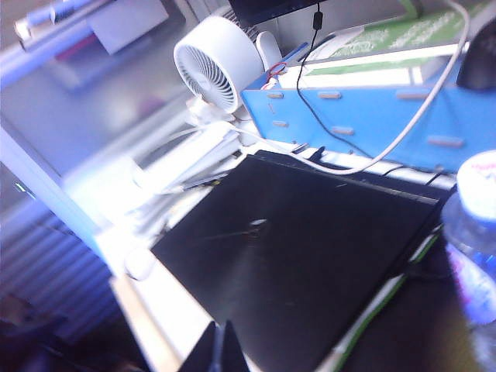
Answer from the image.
[request] If the gripper moves 5 cm in the direction it points, is it still short of the white cap, or not?
[reply] yes
[request] Measure the sideways offset of the white cap from the jaws.
[reply] 11.1 cm to the right
